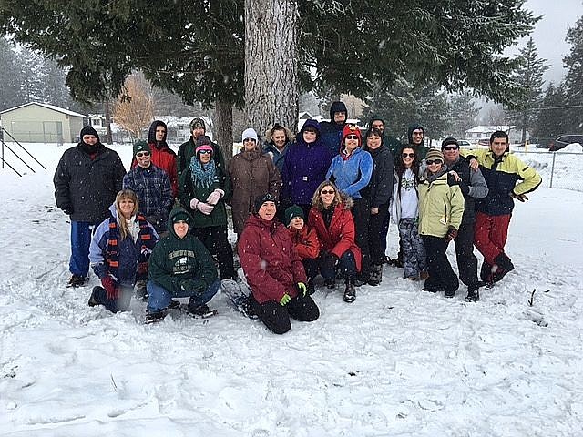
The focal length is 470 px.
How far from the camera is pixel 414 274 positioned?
5.89 m

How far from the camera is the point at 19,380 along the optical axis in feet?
11.0

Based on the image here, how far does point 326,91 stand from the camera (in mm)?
12242

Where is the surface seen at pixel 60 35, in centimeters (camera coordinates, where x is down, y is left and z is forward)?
(-273, 346, 704)

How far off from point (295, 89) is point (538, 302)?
4.08 meters

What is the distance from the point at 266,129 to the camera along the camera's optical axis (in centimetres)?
653

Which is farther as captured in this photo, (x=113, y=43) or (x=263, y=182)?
(x=113, y=43)

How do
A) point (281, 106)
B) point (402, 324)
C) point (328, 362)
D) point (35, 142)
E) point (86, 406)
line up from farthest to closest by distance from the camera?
point (35, 142) → point (281, 106) → point (402, 324) → point (328, 362) → point (86, 406)

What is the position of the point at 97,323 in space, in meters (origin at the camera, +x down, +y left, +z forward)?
(0.98, 1.81, 4.38)

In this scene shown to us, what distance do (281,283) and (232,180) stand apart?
1502mm

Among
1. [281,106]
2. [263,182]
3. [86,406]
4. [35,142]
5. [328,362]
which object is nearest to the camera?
[86,406]

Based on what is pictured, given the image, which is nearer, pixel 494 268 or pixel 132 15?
pixel 494 268

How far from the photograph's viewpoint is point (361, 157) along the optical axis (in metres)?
5.38

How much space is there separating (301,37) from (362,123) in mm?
24596

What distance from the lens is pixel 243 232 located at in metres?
4.74

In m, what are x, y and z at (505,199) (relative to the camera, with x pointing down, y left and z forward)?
(-0.22, -2.51, 5.54)

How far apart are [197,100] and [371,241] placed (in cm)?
621

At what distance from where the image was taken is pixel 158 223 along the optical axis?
5355mm

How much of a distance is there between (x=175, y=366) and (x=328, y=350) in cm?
129

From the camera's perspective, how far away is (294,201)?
18.8 ft

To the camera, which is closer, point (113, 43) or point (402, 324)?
point (402, 324)

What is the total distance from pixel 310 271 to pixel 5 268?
393cm

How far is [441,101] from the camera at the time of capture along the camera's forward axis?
32.8 meters
